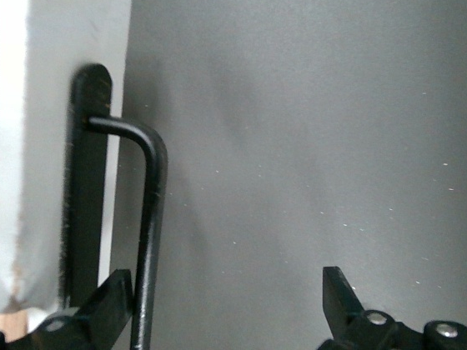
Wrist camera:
Prompt: What's the offset between my fingertips and the black bar handle at 152,230, per axis of my own frame?
Response: 31 mm left, 37 mm up, 24 mm back

